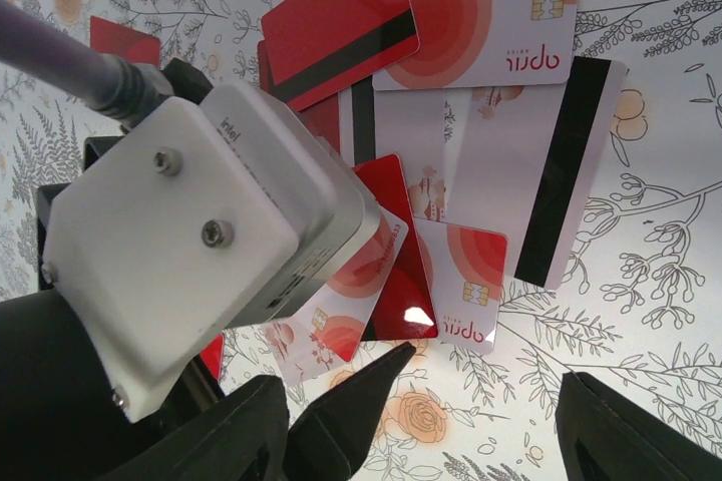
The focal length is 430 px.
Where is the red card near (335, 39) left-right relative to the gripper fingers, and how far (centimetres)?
4.5 cm left
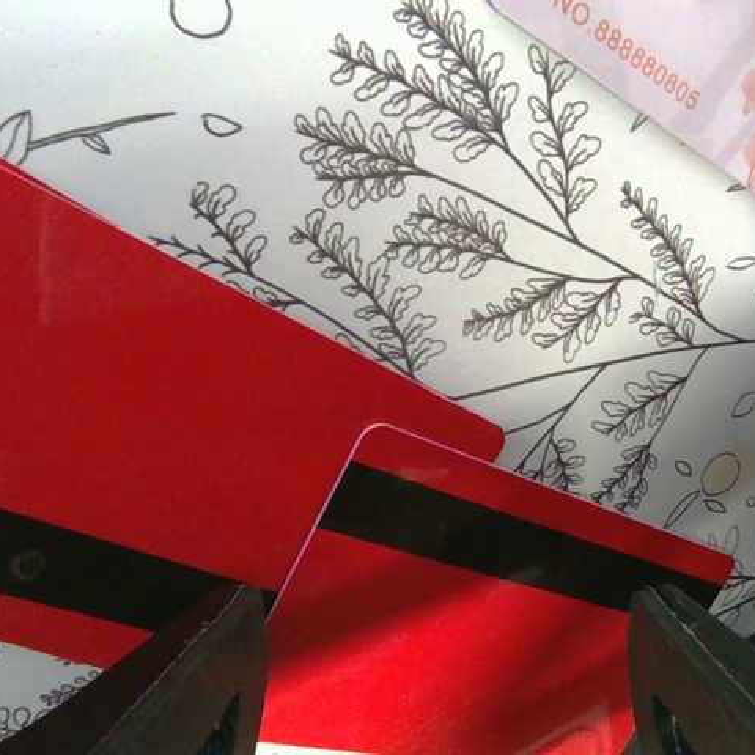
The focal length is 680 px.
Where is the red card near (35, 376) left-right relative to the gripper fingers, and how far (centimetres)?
4.9 cm left
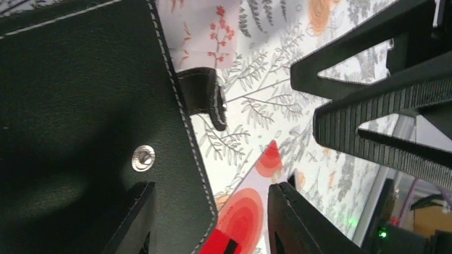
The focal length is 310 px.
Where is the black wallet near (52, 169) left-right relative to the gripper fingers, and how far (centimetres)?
4.5 cm left
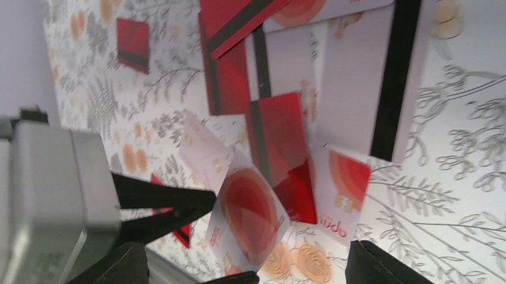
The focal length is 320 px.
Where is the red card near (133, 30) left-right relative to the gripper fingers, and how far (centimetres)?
13.4 cm left
